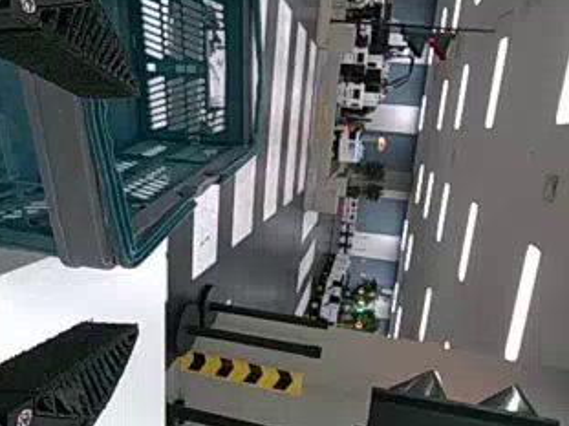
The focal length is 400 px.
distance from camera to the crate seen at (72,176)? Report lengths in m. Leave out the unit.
0.22

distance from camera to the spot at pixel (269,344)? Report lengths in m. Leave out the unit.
2.40

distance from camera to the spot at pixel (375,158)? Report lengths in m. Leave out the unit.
13.72

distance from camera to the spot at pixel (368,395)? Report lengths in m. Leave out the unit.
2.36

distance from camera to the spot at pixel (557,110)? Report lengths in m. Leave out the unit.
3.71

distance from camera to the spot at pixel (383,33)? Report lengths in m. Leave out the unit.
9.11

